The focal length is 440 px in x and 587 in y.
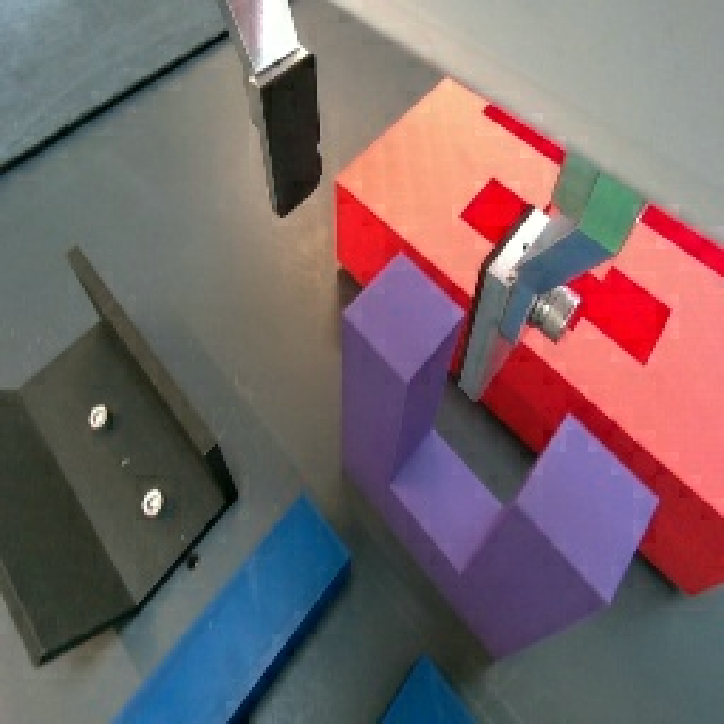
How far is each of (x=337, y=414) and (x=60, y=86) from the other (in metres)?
0.292

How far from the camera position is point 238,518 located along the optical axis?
8.64 inches

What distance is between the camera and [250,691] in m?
0.164

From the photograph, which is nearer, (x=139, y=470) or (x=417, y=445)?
(x=417, y=445)

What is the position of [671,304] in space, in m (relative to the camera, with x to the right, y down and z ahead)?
(0.155, -0.021, 0.213)

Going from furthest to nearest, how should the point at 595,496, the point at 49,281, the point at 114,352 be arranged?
1. the point at 49,281
2. the point at 114,352
3. the point at 595,496

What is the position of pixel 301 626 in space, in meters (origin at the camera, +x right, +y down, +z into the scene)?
(-0.021, 0.081, 0.179)

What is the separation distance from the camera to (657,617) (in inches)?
8.07

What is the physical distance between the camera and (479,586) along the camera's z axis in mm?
169

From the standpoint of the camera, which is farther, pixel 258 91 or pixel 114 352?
pixel 114 352

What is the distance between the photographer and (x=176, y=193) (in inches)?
12.33

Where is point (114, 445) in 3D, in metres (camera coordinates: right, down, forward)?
(-0.124, 0.033, 0.227)

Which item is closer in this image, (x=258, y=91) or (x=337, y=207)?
(x=258, y=91)

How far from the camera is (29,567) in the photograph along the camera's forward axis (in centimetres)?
17.7

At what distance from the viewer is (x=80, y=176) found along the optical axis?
318 mm

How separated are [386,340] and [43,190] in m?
0.298

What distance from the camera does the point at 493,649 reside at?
190 millimetres

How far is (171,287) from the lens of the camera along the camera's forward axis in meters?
0.279

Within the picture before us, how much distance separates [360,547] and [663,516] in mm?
135

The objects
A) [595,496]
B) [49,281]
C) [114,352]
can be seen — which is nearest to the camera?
[595,496]

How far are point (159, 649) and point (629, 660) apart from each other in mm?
211

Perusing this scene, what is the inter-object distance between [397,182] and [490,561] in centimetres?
15.8

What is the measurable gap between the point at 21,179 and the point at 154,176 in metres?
0.094
